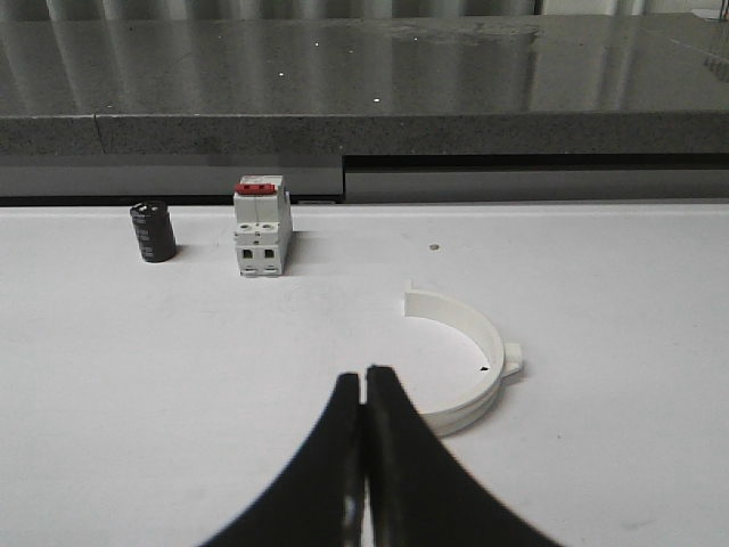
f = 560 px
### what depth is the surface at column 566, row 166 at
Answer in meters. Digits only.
0.562

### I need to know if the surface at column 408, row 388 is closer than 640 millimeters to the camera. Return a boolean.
True

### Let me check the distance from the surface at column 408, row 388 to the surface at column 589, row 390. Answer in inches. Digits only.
4.4

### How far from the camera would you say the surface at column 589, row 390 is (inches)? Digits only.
13.8

